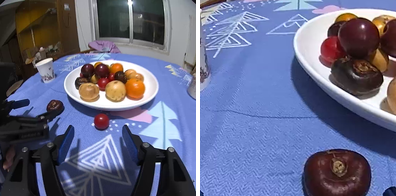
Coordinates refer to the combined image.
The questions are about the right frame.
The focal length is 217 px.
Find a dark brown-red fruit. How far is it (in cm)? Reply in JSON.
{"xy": [336, 179], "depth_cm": 11.9}
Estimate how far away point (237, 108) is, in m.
0.20
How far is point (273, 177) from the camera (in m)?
0.14
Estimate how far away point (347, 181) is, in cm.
11.8
